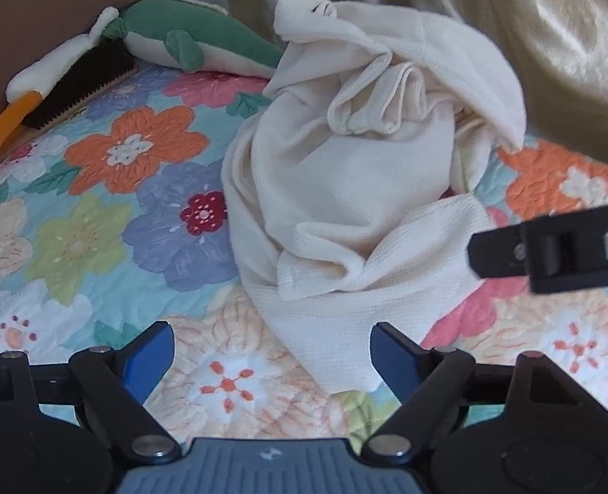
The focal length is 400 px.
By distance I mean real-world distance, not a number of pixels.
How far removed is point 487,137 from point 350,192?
167 mm

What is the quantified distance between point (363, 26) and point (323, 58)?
0.051 meters

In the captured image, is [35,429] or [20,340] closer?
[35,429]

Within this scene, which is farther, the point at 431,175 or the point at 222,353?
the point at 431,175

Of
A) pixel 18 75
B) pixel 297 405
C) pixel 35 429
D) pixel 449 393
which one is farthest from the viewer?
pixel 18 75

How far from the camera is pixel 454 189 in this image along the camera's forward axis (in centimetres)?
33.2

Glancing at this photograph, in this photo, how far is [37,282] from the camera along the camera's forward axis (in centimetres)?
31.6

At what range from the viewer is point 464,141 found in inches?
13.62

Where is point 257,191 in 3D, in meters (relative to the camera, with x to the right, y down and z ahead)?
(-0.036, -0.043, 0.309)

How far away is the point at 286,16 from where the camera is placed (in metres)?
0.313

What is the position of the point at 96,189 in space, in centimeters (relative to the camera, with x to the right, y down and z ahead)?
(-21.9, -6.0, 38.5)

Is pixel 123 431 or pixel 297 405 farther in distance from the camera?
pixel 297 405

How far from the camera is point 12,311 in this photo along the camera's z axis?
0.969ft

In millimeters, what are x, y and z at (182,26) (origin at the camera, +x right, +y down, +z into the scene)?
(-157, -293, 461)

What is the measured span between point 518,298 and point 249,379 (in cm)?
19.5

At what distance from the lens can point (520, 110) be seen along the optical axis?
31.3cm

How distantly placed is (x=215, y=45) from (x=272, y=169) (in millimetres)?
256

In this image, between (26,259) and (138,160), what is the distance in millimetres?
162

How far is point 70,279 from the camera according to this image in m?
0.316

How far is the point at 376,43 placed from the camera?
28.8 cm

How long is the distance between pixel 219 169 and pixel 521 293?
29.2 centimetres

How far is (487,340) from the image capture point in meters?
0.244

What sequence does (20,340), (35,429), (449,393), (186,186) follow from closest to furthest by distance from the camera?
(35,429), (449,393), (20,340), (186,186)
